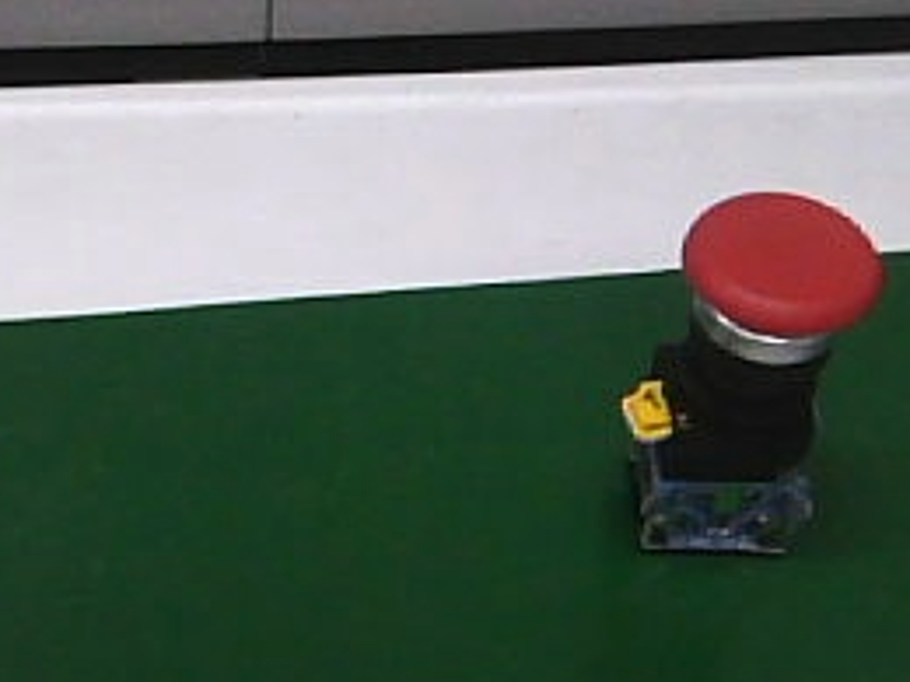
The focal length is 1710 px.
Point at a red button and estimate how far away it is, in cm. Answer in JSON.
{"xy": [782, 264], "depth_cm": 33.6}
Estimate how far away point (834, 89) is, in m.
0.60
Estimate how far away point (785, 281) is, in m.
0.33
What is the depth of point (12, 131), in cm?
56.2
